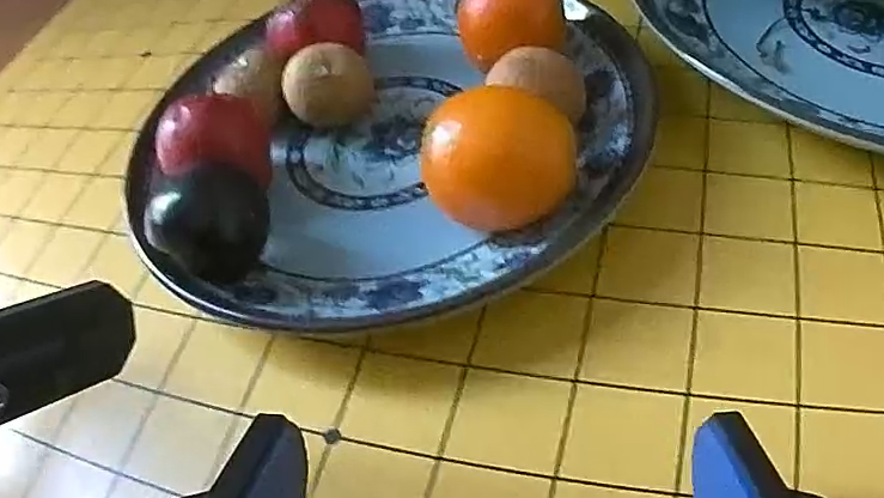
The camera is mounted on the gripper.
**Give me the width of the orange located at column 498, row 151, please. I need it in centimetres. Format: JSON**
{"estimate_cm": 3.4}

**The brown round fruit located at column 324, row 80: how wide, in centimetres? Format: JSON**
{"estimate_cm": 2.6}

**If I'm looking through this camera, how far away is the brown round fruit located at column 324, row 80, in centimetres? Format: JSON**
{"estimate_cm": 19.3}

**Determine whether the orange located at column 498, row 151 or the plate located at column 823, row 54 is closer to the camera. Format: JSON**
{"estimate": "orange"}

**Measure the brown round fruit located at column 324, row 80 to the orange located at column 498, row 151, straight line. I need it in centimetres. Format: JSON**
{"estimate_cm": 6.5}

